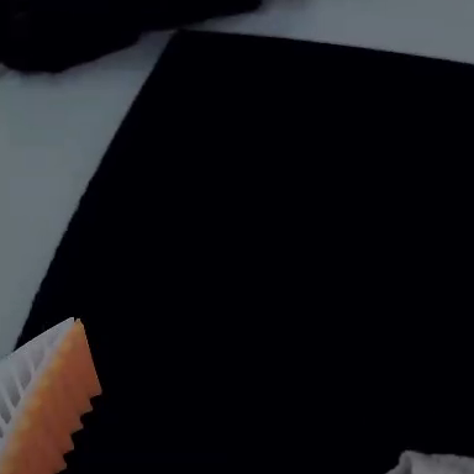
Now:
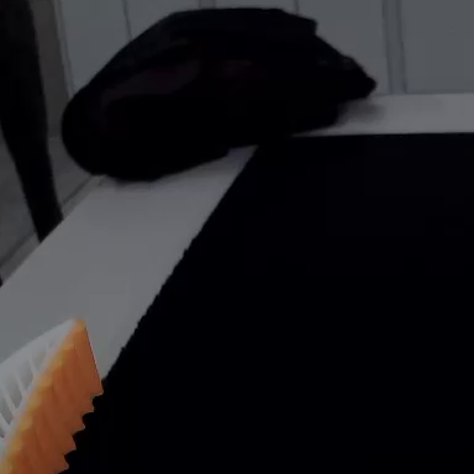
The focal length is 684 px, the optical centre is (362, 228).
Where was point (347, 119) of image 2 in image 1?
[273, 2]
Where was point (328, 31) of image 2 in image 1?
out of view
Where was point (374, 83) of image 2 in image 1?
out of view
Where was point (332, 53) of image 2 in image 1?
out of view
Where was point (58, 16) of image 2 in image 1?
out of view
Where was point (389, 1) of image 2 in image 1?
out of view
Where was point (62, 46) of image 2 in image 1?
out of view
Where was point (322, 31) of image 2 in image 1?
out of view
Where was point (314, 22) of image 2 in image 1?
out of view
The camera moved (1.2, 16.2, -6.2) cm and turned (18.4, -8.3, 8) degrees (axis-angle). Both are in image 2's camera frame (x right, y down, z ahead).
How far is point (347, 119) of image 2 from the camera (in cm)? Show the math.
In image 1: (273, 2)
Lens distortion: too large to triangulate
Estimated depth ~ 102.3 cm
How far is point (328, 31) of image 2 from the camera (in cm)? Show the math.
In image 1: out of view, so can't triangulate
Estimated depth ~ 349.9 cm
